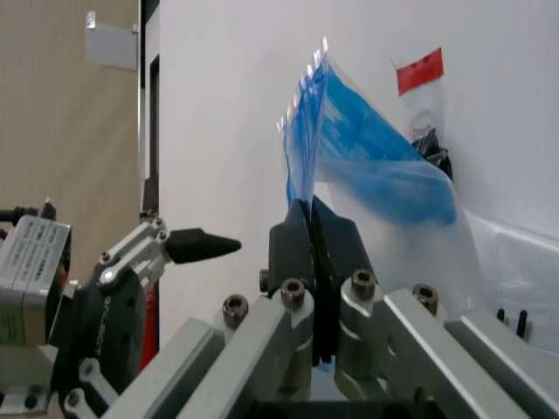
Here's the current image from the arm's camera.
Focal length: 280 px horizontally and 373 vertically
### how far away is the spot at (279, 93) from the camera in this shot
49.7 cm.

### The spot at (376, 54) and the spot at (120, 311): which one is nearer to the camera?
The spot at (120, 311).

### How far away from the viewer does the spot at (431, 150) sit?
29.8 cm.

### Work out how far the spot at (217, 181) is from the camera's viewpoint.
63.7 cm.

